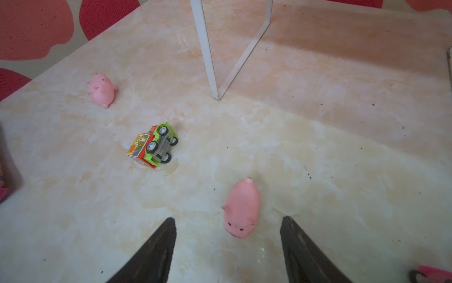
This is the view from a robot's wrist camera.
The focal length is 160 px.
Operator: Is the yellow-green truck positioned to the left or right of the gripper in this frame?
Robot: left
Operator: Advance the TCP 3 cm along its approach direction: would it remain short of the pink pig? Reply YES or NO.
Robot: YES
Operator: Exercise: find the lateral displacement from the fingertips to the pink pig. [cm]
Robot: 1.2 cm to the right
